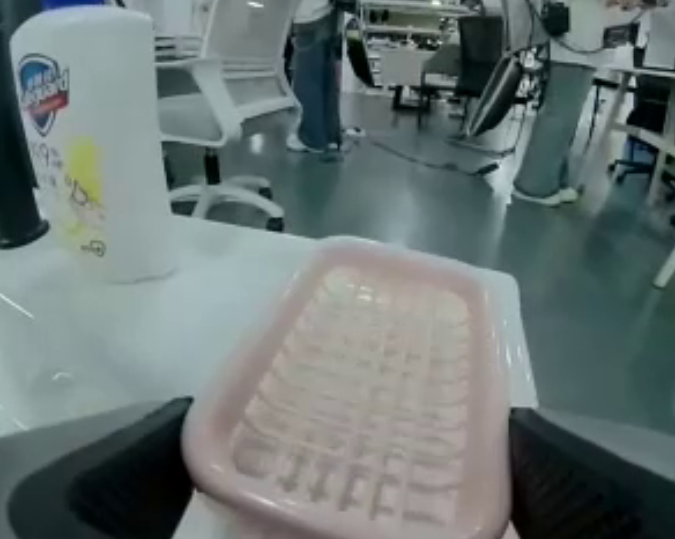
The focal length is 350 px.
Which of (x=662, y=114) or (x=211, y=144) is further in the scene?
(x=662, y=114)

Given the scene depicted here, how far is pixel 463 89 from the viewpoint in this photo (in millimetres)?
2241

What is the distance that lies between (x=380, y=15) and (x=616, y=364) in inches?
232.29

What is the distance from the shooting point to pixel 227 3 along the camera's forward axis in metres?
0.705

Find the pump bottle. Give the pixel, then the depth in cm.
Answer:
[98,158], 14.7 cm

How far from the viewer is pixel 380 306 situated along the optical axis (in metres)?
0.133

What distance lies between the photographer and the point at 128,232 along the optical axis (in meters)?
0.173

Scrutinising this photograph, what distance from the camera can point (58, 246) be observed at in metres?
0.217

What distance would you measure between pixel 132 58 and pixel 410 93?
15.134 feet

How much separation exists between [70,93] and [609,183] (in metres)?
2.784

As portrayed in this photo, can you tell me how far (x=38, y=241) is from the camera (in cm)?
22.1

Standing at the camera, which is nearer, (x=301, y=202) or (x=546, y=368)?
(x=546, y=368)

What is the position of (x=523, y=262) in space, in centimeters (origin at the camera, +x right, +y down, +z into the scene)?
(65.2, -1.7, 113.8)

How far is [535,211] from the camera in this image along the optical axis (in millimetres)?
1518

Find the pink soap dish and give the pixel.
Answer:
(359, 380)

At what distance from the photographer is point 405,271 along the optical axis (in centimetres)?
14.4

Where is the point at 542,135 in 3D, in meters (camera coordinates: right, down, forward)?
(0.993, -0.639, 1.470)

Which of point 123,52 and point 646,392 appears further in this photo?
point 646,392

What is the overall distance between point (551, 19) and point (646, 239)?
1110mm
